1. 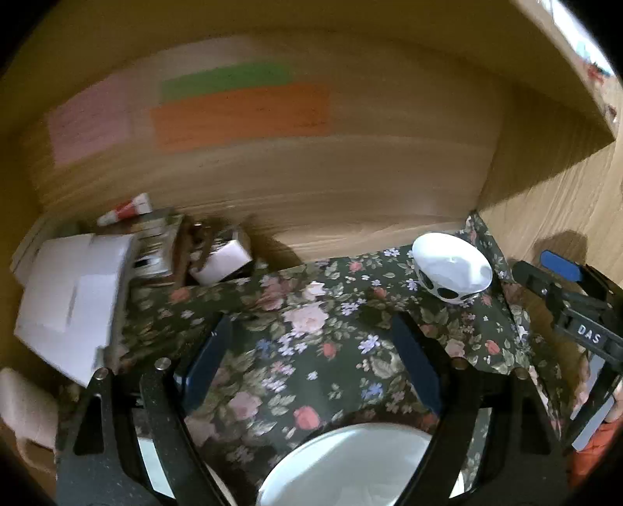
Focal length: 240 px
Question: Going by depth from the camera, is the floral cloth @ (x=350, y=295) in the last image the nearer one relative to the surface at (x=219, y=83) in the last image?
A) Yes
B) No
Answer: B) No

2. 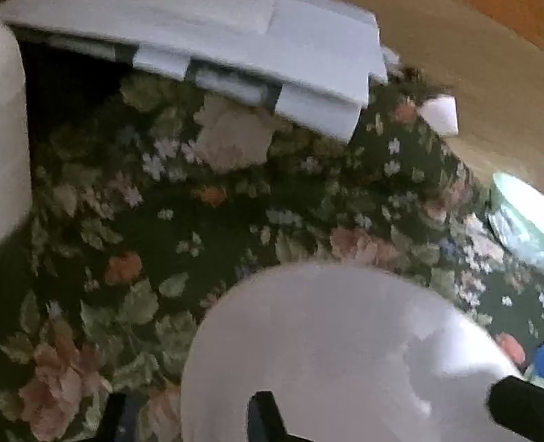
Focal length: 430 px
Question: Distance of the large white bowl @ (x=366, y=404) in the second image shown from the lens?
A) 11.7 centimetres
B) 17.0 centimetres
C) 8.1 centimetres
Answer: B) 17.0 centimetres

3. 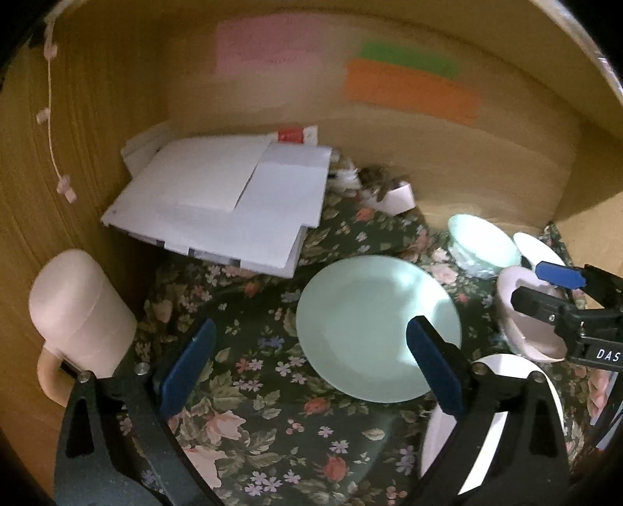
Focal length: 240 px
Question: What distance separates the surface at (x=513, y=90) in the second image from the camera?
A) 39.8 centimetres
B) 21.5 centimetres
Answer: A) 39.8 centimetres

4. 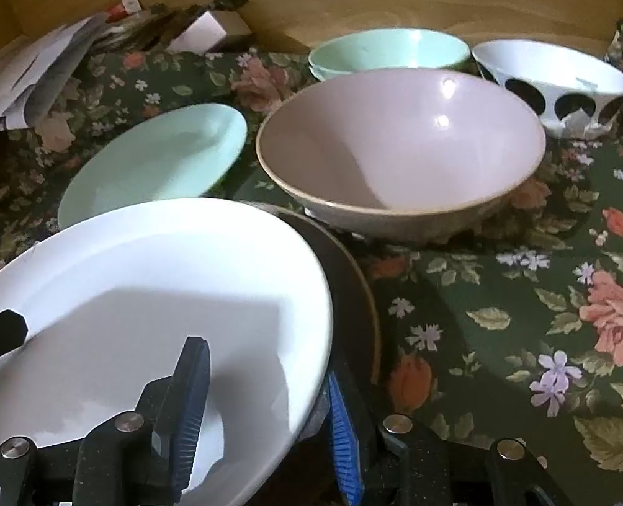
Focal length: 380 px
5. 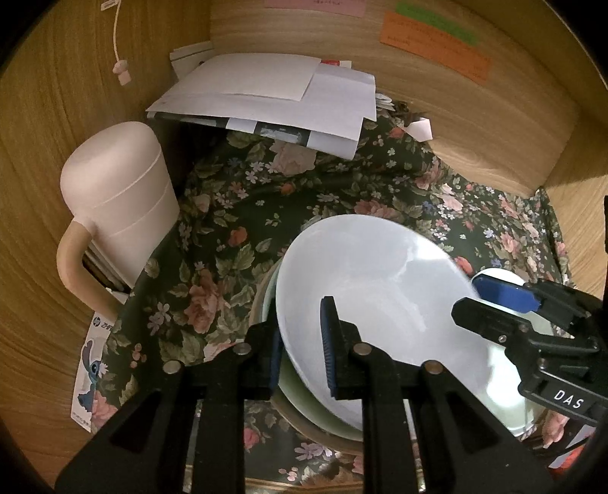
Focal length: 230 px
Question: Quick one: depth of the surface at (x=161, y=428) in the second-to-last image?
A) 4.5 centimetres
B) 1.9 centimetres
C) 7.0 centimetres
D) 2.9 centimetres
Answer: C) 7.0 centimetres

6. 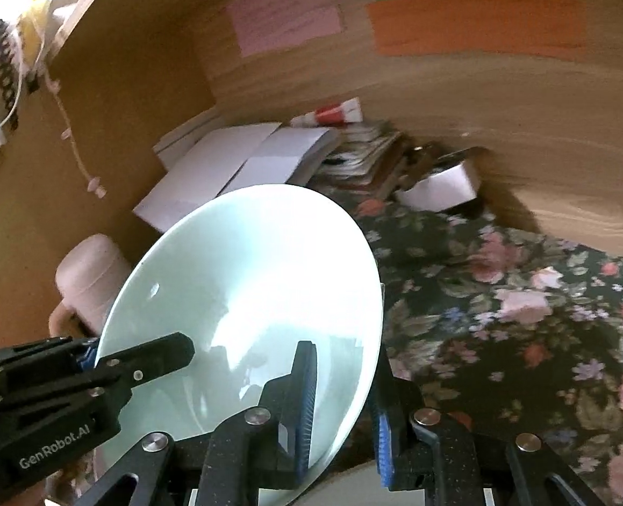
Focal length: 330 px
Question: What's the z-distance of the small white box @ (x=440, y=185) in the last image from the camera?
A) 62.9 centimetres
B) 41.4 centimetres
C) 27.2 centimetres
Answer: C) 27.2 centimetres

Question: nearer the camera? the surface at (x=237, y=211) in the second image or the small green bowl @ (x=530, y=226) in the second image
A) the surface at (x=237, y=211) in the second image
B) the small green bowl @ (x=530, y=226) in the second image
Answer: A) the surface at (x=237, y=211) in the second image

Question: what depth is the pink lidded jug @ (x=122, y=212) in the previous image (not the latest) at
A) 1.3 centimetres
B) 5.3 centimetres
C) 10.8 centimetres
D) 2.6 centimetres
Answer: C) 10.8 centimetres

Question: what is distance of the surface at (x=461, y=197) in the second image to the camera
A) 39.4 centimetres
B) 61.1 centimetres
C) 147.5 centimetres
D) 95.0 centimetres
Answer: A) 39.4 centimetres

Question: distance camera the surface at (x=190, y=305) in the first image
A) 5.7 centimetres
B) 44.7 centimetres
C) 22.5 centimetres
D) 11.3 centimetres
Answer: C) 22.5 centimetres

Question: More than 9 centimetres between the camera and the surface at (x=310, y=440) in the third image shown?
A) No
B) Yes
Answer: B) Yes

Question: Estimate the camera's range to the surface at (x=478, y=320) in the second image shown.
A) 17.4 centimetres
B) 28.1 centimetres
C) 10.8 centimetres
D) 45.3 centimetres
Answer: B) 28.1 centimetres

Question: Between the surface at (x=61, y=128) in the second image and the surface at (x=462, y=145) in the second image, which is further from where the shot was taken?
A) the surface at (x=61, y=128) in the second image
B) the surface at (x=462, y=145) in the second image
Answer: B) the surface at (x=462, y=145) in the second image

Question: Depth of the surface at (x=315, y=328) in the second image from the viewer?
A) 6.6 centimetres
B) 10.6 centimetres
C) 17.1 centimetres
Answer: C) 17.1 centimetres

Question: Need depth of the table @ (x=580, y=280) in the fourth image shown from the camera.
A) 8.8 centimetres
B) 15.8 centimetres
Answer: B) 15.8 centimetres

